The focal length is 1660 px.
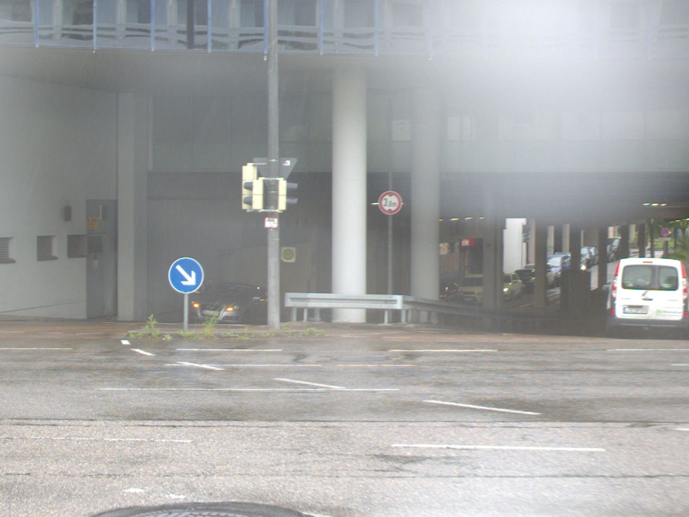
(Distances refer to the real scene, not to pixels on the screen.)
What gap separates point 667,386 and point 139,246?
3350 cm

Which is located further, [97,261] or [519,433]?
[97,261]

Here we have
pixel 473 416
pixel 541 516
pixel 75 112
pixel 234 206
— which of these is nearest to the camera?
pixel 541 516

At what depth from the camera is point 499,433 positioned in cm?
1246

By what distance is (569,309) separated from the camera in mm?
65243

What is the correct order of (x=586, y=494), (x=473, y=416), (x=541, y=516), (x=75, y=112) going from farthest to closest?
1. (x=75, y=112)
2. (x=473, y=416)
3. (x=586, y=494)
4. (x=541, y=516)

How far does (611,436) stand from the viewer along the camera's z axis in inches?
491

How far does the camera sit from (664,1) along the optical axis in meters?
36.0

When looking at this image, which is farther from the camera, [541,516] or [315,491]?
[315,491]

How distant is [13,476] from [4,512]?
4.90 feet

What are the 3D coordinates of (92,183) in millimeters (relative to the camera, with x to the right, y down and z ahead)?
(-6996, -2082, 46071)

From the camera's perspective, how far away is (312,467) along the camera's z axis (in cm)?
1065

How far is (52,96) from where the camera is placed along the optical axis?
43.7 metres

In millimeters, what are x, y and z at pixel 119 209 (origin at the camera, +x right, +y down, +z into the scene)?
(-6501, -1414, 47834)

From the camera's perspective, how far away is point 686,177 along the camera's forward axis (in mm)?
54441

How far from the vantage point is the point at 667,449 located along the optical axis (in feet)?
38.6

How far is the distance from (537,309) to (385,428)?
45239 mm

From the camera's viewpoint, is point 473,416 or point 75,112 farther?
point 75,112

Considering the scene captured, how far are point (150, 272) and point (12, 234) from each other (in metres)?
7.35

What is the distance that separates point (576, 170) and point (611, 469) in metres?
37.5

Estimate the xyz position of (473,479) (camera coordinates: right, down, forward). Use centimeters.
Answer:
(80, 136, 1028)

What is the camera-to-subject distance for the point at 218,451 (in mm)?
11462

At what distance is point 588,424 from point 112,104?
35.6 meters
